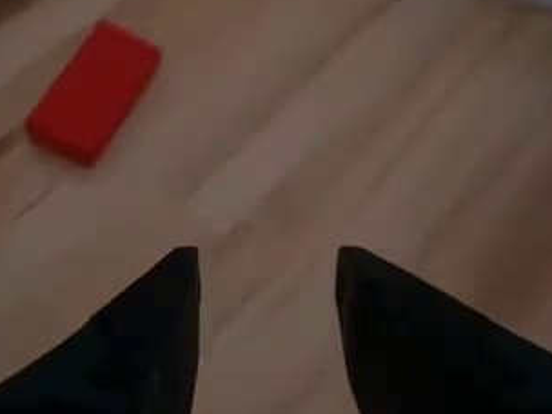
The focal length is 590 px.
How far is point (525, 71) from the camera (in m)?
0.319
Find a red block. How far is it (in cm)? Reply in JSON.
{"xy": [86, 106], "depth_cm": 24.2}
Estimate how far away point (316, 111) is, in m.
0.281
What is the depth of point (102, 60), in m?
0.252
